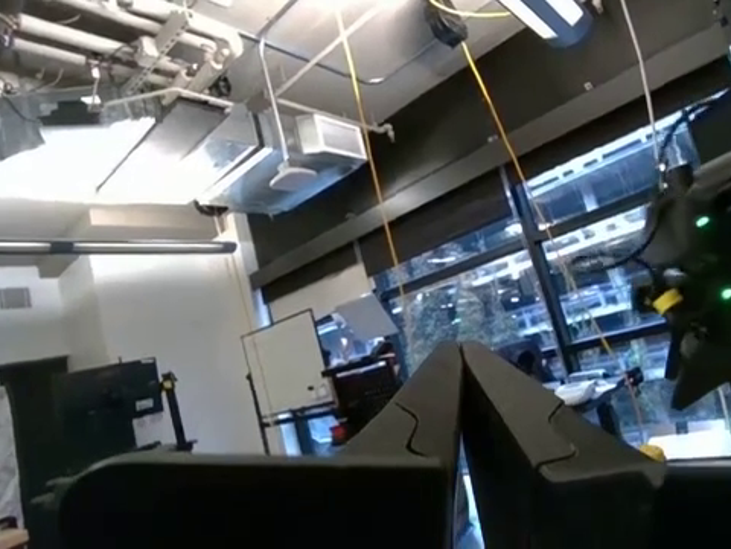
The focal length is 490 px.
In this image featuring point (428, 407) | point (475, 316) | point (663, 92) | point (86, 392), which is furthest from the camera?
point (475, 316)

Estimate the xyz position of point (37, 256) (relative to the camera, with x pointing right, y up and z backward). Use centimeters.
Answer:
(-265.4, 14.1, -417.4)

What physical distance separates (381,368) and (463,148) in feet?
6.251

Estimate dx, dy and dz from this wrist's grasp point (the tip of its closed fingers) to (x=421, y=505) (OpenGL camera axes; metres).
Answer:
(-0.014, 0.004, 0.074)

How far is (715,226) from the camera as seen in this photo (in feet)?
1.442

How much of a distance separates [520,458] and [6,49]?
3.208 meters

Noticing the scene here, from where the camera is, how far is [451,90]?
3.642m

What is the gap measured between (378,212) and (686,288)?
3.687 m

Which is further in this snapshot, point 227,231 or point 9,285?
point 227,231

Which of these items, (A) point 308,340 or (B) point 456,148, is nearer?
(B) point 456,148

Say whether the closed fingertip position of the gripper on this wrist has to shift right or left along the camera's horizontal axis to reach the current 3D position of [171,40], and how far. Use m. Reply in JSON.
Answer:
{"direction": "left", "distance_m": 0.997}

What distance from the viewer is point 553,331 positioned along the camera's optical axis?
3364mm

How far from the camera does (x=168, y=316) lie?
14.665 feet

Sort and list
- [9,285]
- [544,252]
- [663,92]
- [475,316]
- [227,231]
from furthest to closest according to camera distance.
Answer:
[227,231], [9,285], [475,316], [544,252], [663,92]

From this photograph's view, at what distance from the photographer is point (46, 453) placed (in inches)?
98.13

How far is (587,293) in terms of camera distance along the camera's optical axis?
325.9cm

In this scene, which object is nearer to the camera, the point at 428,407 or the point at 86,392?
the point at 428,407

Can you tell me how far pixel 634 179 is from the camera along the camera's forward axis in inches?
118.78

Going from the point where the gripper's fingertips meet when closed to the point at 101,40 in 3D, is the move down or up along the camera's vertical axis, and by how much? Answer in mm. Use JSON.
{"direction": "up", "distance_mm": 1200}

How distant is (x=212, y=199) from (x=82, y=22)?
1833 mm

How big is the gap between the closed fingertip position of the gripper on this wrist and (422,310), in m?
3.895

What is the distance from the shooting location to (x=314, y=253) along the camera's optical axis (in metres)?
4.569

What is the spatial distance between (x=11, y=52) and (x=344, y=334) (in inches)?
107.87

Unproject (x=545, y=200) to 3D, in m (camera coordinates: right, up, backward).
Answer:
(1.262, 0.515, -3.359)

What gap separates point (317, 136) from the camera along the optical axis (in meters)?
3.611

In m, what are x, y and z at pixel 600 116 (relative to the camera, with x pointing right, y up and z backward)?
(1.491, 0.998, -3.016)

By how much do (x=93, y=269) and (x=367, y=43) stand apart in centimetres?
285.1
